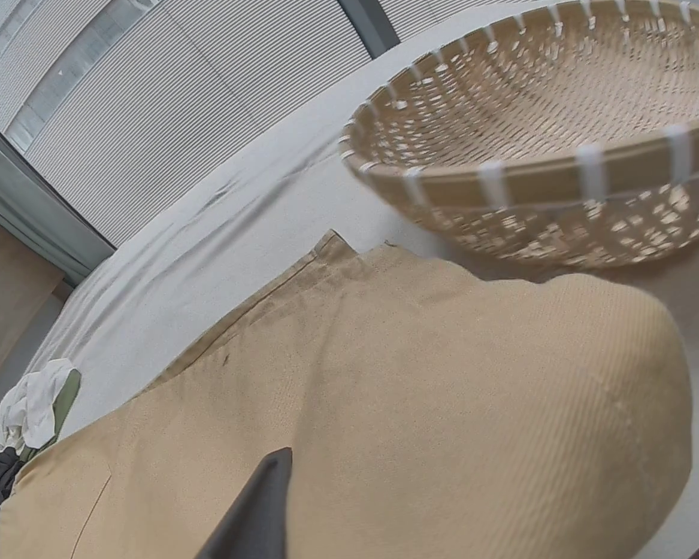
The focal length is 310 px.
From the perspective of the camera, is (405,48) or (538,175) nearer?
(538,175)

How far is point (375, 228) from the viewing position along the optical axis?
9.63 inches

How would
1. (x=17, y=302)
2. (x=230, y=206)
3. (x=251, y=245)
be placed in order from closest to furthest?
(x=251, y=245), (x=230, y=206), (x=17, y=302)

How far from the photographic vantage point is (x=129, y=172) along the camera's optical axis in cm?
98.7

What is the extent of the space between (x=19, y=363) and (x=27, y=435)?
2.513 feet

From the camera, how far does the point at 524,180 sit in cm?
8.9

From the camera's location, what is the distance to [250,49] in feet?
3.019

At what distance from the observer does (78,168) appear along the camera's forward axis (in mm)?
916

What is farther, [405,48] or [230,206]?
[405,48]

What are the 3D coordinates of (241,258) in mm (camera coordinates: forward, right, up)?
(335, -121, 24)

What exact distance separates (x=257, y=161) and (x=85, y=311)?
1.898 feet

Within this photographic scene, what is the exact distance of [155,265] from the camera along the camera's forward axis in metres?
0.504

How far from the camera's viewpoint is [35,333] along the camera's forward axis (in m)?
0.815

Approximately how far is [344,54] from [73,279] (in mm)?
1447

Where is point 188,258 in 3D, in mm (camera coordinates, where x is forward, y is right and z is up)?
(425, -238, 34)

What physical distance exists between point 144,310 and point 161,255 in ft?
0.572

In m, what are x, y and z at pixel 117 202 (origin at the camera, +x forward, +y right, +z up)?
(1.022, -0.924, 0.325)

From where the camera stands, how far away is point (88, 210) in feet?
3.282

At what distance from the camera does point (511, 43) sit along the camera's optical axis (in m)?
0.232

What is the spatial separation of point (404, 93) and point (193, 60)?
41.70 inches

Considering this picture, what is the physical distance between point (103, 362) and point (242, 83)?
1031 mm

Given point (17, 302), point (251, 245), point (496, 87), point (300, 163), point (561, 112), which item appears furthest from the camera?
point (17, 302)

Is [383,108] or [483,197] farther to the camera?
[383,108]
